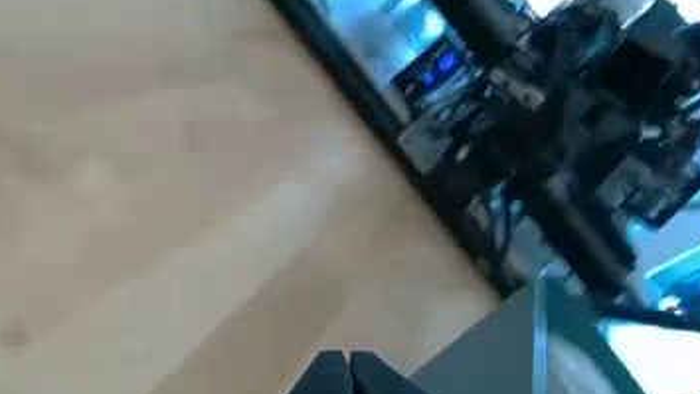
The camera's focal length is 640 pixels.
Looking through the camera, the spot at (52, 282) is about 26.7 centimeters away.
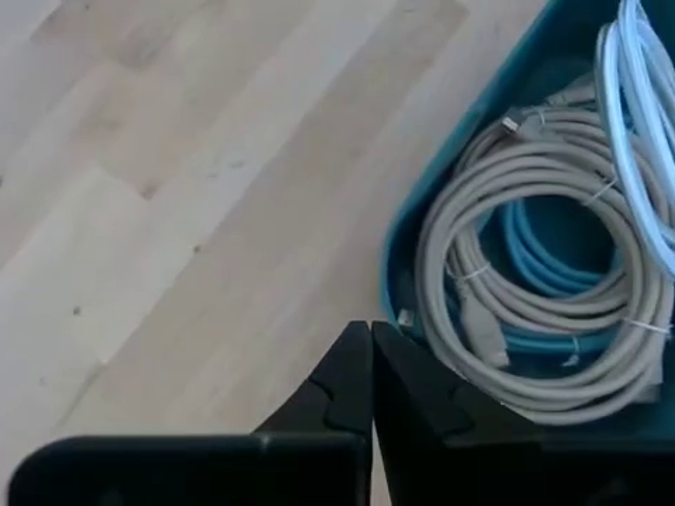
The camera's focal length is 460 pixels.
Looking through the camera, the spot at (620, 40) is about 22.3 centimeters away.
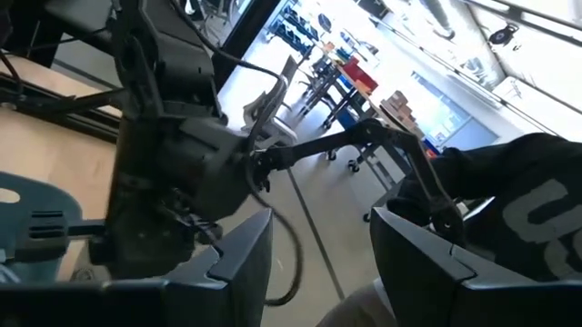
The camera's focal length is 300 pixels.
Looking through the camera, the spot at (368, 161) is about 439.5 centimeters away.
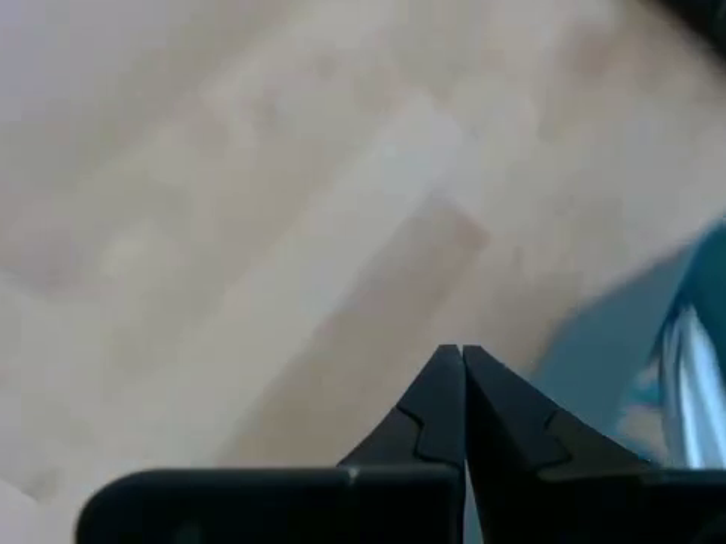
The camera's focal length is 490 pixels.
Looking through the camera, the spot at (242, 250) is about 27.7 centimeters away.
